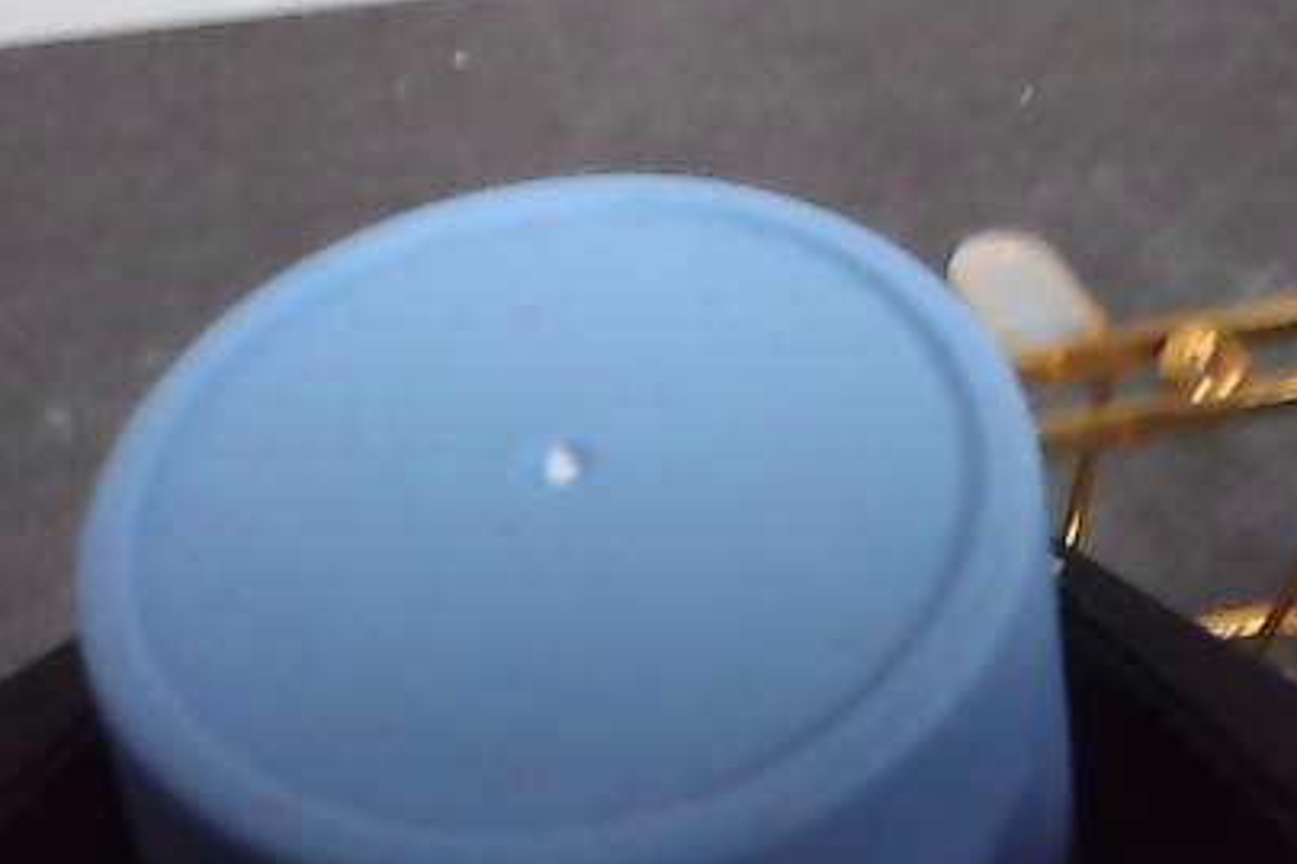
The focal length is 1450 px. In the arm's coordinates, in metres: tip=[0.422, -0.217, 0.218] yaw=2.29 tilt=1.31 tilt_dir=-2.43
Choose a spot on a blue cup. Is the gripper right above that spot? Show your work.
Blue cup: pixel (569, 634)
Spot straight below the gripper: below the image
Gap right in the image ≈ -0.004 m
Gap up in the image ≈ -0.040 m (as if seen from straight overhead; perspective puts the point's pixel above the landing spot)
Image right, in the arm's axes = (cos(yaw), sin(yaw)) = (cos(2.29), sin(2.29)) = (-0.659, 0.752)
Image up, in the arm's axes = (-sin(yaw), cos(yaw)) = (-0.752, -0.659)
Move = gap right · image right + gap up · image up = -0.004 · (-0.659, 0.752) + (-0.040) · (-0.752, -0.659) = (0.033, 0.023) m
Goal = tip + move = (0.422, -0.217) + (0.033, 0.023) = (0.455, -0.194) m
Length of the move = √(0.033² + 0.023²) = 0.040 m
Lined up (within 0.02 m)? 0.040 ≥ 0.02, so no
